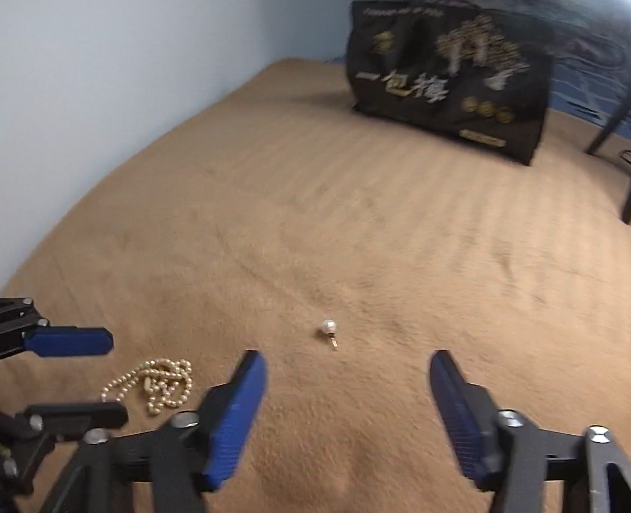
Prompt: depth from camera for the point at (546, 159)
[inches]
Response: 11in

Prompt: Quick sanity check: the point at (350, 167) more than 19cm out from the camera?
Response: Yes

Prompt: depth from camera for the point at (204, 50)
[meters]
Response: 0.43m

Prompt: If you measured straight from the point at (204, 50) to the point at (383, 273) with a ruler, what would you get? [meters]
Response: 0.48m

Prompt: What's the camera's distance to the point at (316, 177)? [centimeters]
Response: 29cm

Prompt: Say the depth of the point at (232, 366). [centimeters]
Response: 18cm

